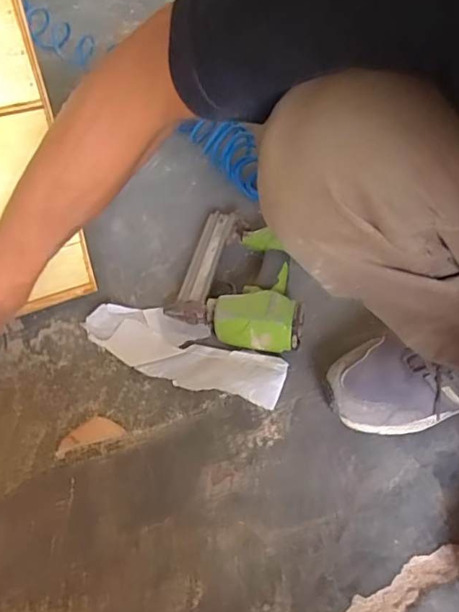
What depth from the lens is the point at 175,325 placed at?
25.57 inches

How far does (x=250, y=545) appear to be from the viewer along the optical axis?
48.0 centimetres

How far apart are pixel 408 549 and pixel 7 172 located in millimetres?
526

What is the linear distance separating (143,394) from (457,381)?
13.33 inches

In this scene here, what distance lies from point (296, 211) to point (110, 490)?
0.37 meters

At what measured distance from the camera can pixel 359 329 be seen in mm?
650

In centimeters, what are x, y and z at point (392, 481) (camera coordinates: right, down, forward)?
(16.7, 17.9, 52.2)

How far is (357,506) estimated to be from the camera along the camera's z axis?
1.655ft

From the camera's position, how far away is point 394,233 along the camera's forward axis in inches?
10.72

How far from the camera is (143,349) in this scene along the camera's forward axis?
61.5 centimetres

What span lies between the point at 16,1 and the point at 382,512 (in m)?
0.56

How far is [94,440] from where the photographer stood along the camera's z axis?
541mm

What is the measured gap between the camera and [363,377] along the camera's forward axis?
54.8 centimetres

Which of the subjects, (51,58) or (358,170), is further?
(51,58)

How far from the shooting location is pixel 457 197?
271mm

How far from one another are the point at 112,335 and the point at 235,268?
0.662ft

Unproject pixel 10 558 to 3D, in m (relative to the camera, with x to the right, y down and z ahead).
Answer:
(-0.197, 0.227, 0.468)

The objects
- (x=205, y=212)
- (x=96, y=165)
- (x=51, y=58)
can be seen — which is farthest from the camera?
(x=51, y=58)

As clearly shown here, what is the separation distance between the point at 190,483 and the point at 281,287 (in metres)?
0.26

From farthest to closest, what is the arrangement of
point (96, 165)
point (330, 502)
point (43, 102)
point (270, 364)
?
point (270, 364), point (330, 502), point (43, 102), point (96, 165)

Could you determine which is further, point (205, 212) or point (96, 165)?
point (205, 212)

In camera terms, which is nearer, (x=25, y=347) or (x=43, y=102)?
(x=43, y=102)

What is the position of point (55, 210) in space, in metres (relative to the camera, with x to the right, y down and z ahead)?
(-0.132, -0.073, 0.384)
